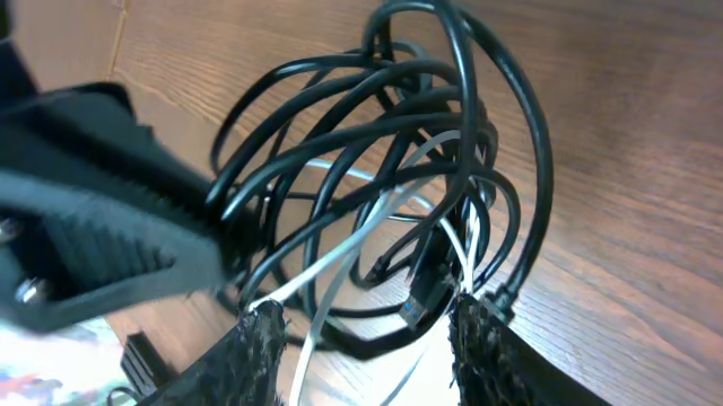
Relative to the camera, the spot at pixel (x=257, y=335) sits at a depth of 75 mm.
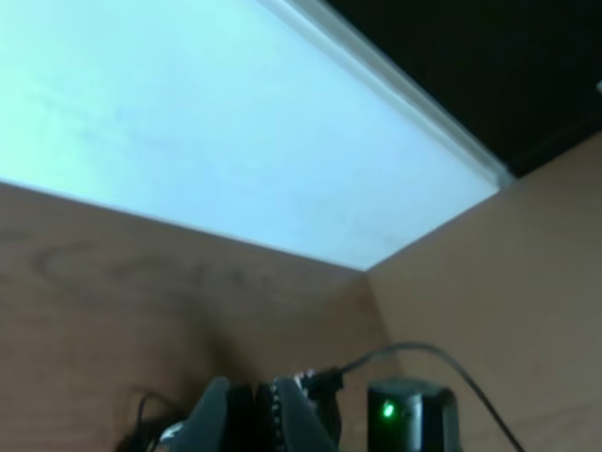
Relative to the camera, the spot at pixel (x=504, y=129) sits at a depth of 930 mm.
